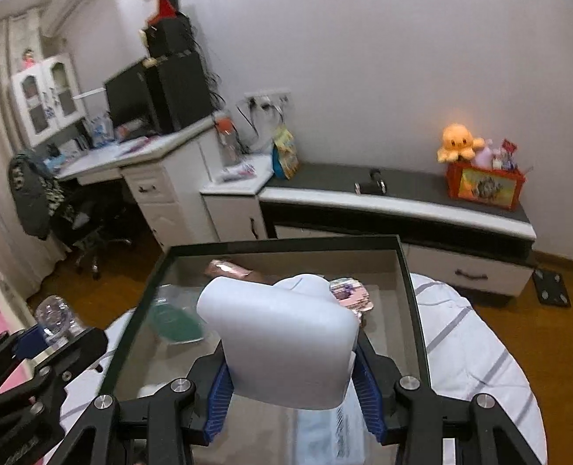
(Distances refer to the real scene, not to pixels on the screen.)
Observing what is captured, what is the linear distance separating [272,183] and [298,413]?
111.8cm

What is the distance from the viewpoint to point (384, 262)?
0.940 feet

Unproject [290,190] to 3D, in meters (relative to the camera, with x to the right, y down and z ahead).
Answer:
(0.017, -0.180, 1.146)

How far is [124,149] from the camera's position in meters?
1.21

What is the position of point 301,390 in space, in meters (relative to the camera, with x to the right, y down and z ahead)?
(0.005, 0.056, 0.085)

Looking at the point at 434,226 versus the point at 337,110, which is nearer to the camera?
the point at 434,226

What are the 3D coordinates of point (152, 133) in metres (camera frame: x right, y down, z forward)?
(-0.704, -0.540, 1.241)

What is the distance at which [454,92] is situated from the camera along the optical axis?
0.87 metres

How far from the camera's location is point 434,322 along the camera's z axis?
23.5 cm

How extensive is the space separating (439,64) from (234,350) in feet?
4.06

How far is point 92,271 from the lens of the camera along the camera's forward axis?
5.000 feet

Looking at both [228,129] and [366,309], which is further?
[228,129]

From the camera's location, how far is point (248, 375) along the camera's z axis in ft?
0.29

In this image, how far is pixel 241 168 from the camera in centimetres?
129.3

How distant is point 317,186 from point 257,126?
0.48m

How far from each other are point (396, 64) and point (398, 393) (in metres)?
1.22

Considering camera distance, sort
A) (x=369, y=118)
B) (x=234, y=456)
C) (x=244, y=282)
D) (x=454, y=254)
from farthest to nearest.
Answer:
(x=369, y=118), (x=454, y=254), (x=234, y=456), (x=244, y=282)

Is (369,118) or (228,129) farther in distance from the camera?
(228,129)

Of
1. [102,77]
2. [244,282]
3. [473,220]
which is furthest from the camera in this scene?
[102,77]

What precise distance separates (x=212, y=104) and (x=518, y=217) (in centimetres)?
153.4

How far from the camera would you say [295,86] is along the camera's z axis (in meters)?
1.14

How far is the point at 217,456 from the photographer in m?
0.16

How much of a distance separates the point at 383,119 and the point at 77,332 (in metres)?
1.25
